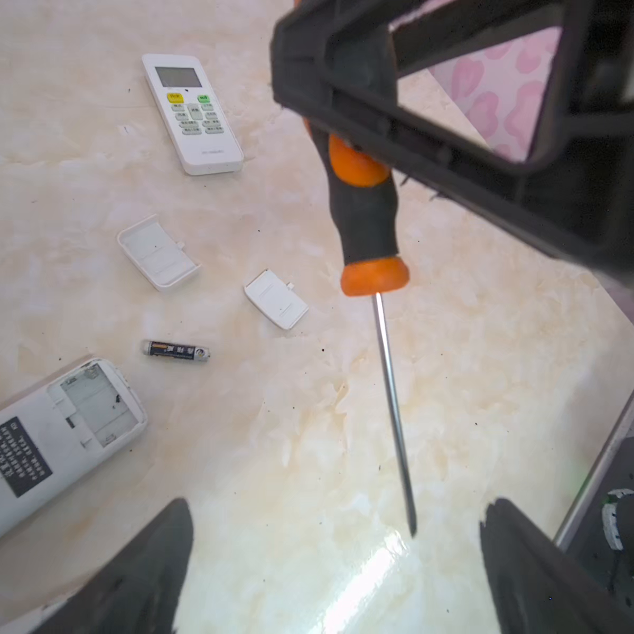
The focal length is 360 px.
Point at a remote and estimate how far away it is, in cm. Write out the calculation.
Location: (190, 109)
Endpoints: (165, 123), (218, 101)
Size in pixels = √((218 - 165)² + (123 - 101)²) = 57 px
True size ≈ 5.6 cm
Depth = focal length · true size / size in pixels = 360 · 5.6 / 57 = 35.4 cm
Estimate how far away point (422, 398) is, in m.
0.318
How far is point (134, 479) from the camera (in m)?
0.220
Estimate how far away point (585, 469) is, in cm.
35.4
